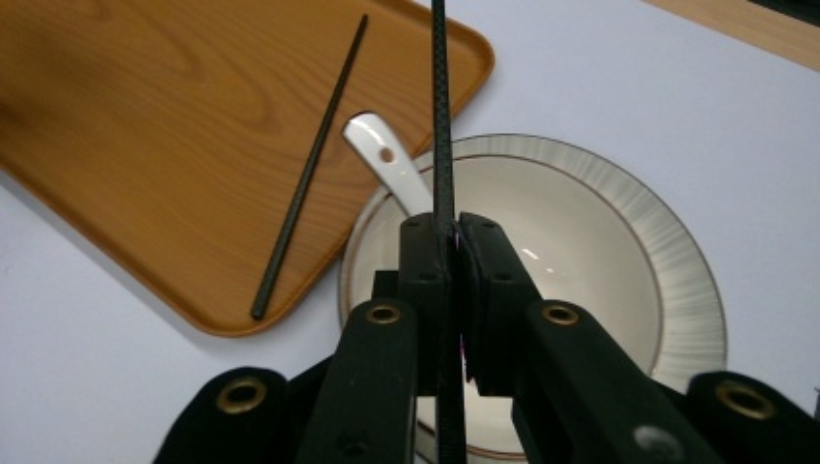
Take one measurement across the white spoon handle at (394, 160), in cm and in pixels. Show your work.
Real size ≈ 1.4 cm
Endpoints: (377, 175), (404, 153)
Size in pixels = sqrt((404 - 377)^2 + (175 - 153)^2) = 35 px
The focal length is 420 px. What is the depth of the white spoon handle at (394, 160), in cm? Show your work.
Depth = focal length * real size / size in pixels = 420 * 1.4 / 35 = 16.8 cm
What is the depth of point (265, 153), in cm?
26.3
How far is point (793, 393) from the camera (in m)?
0.21
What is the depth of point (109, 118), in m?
0.27
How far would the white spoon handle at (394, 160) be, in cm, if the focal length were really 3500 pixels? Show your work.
Depth = focal length * real size / size in pixels = 3500 * 1.4 / 35 = 140.0 cm
